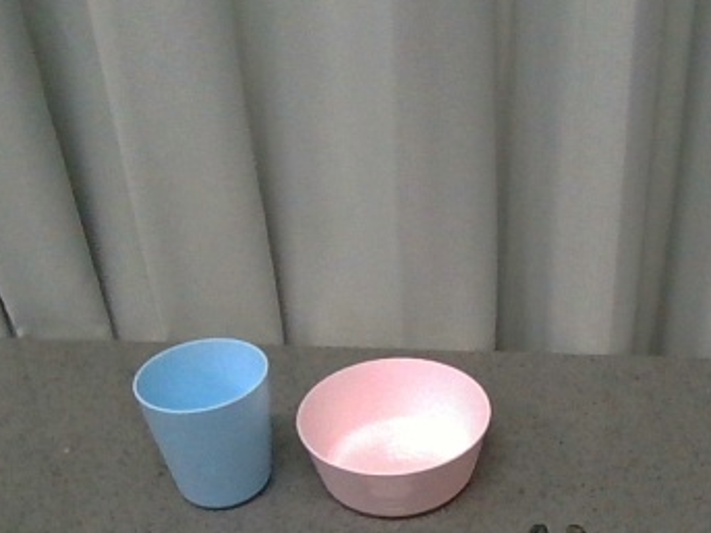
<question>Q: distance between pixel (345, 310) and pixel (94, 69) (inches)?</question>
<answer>9.7 in</answer>
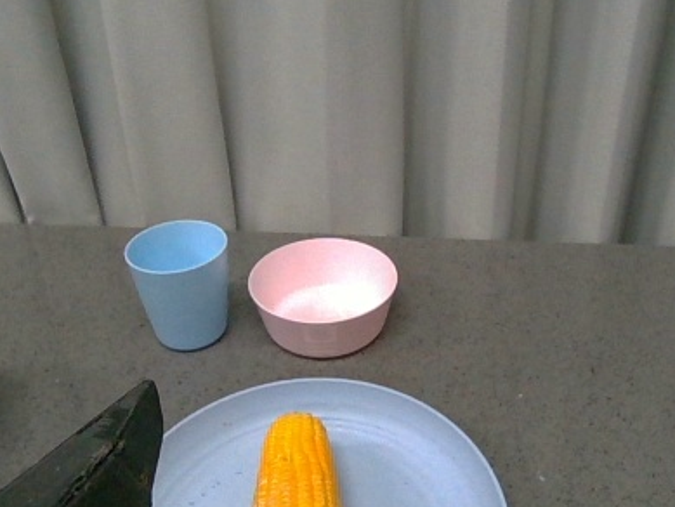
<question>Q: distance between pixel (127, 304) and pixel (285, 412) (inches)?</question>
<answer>8.7 in</answer>
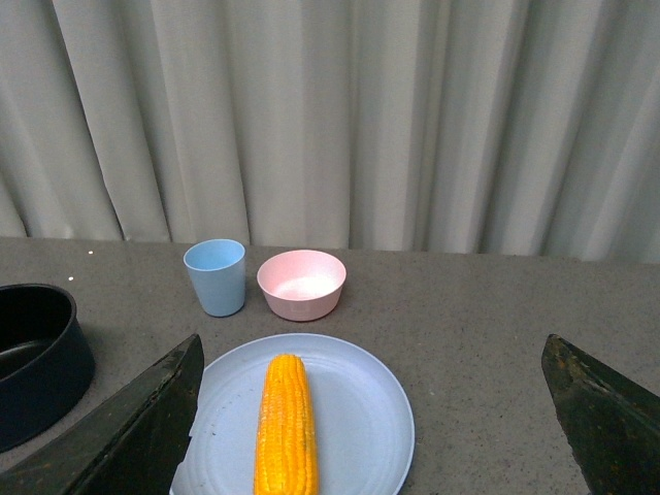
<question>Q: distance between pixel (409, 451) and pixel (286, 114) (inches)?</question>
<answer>18.1 in</answer>
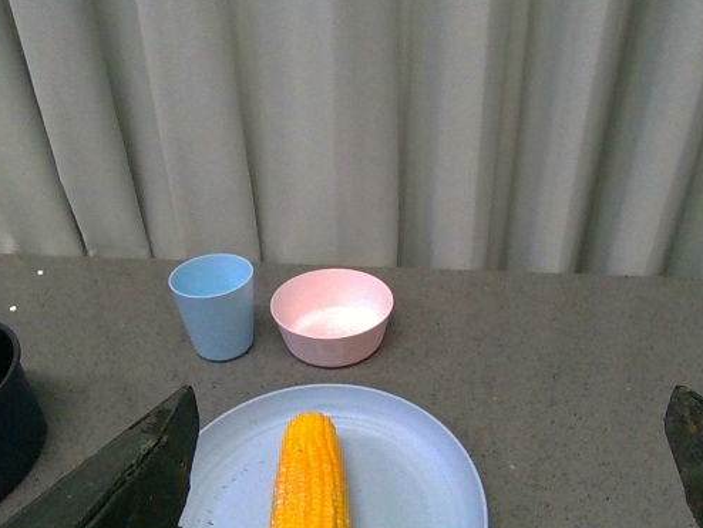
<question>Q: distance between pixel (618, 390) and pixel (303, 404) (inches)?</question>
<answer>11.1 in</answer>
